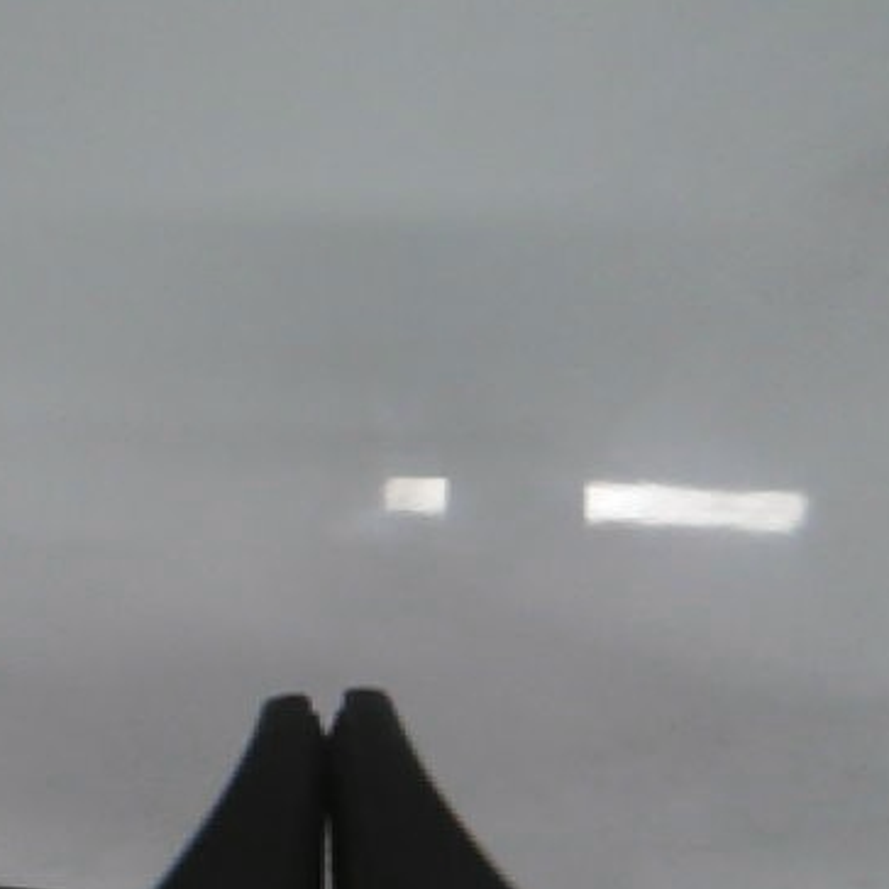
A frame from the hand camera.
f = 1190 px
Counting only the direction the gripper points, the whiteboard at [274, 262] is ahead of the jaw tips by 116 mm.
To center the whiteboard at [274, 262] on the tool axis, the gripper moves 9 mm left and 28 mm up.
